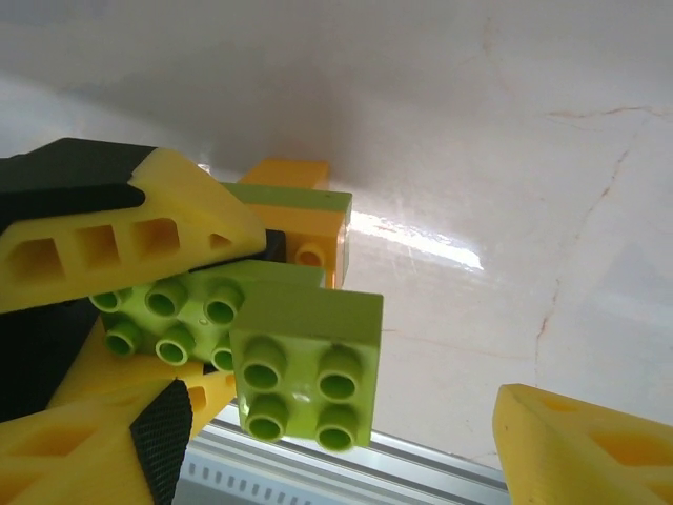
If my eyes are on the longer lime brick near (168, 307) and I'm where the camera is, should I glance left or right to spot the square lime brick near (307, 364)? right
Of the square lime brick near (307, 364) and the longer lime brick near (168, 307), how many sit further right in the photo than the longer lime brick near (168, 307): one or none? one
